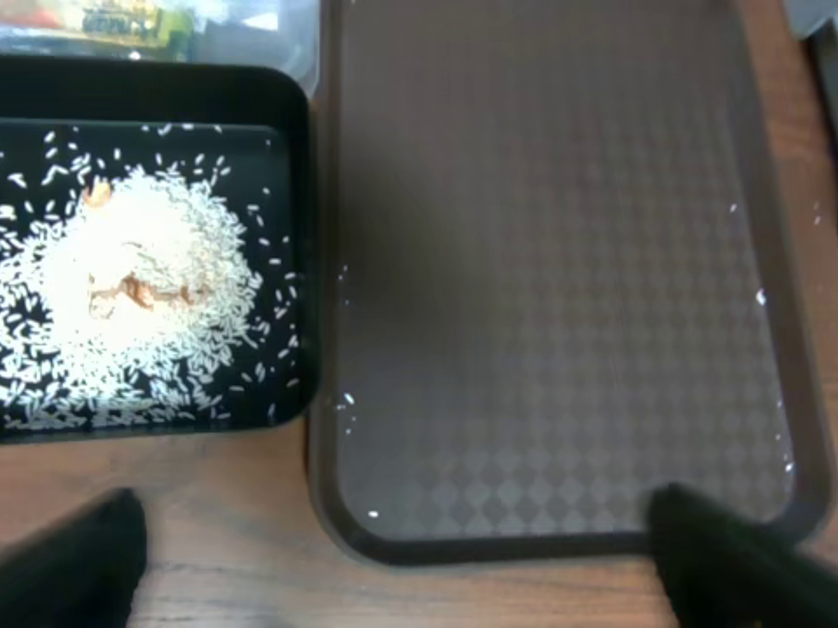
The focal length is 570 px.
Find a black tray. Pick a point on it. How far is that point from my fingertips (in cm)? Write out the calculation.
Where the fingertips would meet: at (388, 515), depth ≈ 9.5 cm
Black tray: at (227, 110), depth ≈ 31.5 cm
Forward = object depth - fingertip depth = 31.5 - 9.5 = 22.0 cm
Right of the fingertips ≈ -9.2 cm
Down from the fingertips ≈ -14.8 cm
Total distance = √(forward² + right² + down²) = √(22.0² + (-9.2)² + (-14.8)²) = 28.1 cm
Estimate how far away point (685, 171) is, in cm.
37.5
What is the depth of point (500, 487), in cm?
30.0
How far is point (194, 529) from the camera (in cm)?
27.2
